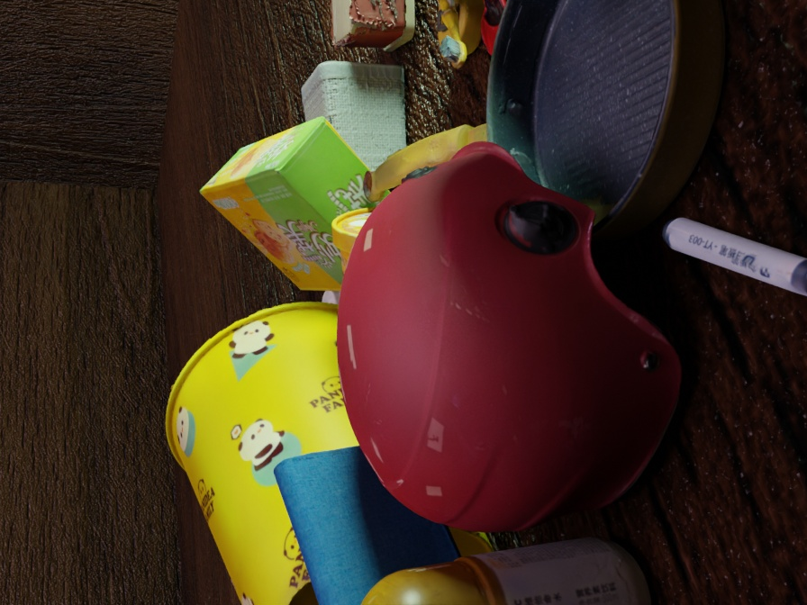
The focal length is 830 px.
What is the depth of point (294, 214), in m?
0.769
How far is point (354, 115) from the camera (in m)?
0.796
